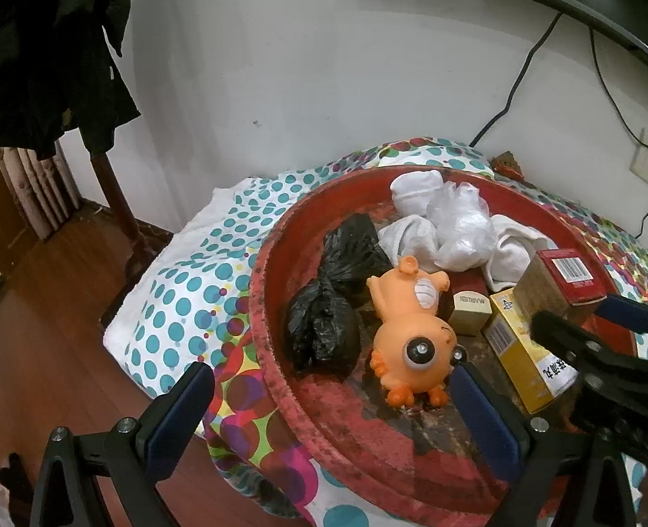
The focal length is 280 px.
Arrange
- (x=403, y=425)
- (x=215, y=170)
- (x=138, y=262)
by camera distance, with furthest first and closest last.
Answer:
(x=138, y=262) → (x=215, y=170) → (x=403, y=425)

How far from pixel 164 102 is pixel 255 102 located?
0.353m

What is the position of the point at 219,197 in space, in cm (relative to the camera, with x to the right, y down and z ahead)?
(-23.3, -15.0, 59.0)

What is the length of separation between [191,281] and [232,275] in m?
0.061

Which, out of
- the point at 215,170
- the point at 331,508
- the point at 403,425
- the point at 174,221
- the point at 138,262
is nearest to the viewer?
the point at 331,508

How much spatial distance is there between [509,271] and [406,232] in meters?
0.083

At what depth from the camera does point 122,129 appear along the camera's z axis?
803 millimetres

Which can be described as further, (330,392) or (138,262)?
(138,262)

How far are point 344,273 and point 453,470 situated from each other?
0.139 m

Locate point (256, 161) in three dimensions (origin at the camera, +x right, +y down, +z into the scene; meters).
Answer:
(-0.165, -0.249, 0.644)

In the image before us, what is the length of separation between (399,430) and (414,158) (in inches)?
12.52

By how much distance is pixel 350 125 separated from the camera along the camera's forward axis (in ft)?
1.578

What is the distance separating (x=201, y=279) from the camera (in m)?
0.354

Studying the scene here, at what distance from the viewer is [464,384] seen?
87 millimetres

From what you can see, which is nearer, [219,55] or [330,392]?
[330,392]

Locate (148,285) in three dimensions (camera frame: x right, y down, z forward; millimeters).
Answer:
(-285, 31, 392)

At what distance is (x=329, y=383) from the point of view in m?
0.160

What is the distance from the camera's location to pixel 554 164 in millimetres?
328

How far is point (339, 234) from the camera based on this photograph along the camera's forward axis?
19.7 centimetres

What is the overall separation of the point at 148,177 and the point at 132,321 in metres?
0.818

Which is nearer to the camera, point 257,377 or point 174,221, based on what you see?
point 257,377

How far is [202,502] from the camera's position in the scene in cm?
51.0

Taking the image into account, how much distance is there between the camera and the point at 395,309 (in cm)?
15.4
